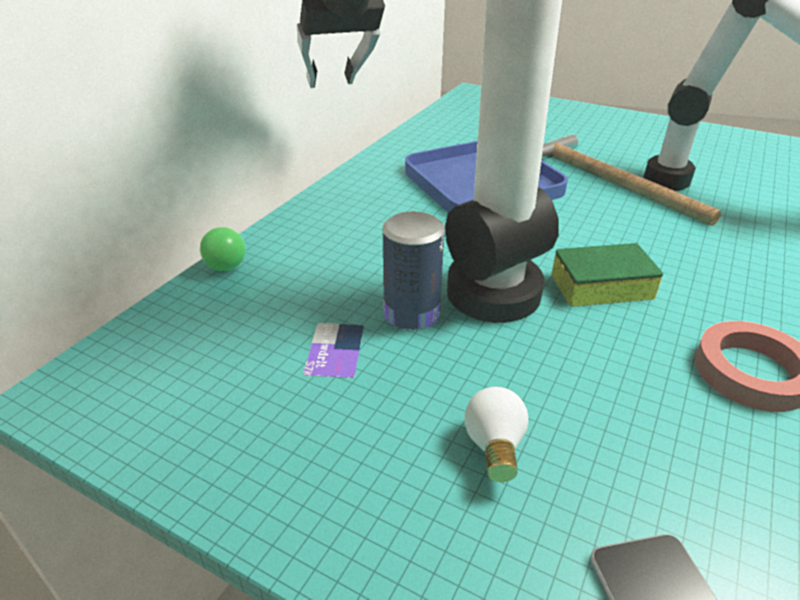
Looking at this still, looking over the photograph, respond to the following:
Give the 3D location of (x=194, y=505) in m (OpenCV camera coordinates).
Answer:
(-0.171, 0.171, 0.498)

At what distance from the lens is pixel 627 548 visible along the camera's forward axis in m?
0.459

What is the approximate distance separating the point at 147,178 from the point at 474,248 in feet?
1.401

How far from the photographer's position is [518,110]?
56.5cm

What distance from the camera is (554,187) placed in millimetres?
921

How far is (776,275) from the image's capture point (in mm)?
770

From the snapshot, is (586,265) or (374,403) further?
(586,265)

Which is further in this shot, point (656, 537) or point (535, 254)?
point (535, 254)

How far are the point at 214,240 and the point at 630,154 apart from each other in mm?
753

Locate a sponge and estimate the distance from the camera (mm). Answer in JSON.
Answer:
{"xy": [606, 274], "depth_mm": 700}

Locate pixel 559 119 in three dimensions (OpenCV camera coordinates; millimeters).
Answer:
(325, -368, 1216)

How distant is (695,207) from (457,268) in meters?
0.406

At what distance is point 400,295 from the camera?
25.51 inches

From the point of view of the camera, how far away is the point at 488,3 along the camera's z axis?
535 mm

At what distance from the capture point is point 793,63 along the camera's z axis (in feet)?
10.639

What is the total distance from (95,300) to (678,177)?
86.4cm

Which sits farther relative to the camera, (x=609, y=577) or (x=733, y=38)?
(x=733, y=38)

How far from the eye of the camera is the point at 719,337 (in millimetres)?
634

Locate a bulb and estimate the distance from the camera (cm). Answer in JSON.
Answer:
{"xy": [497, 429], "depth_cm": 50.6}
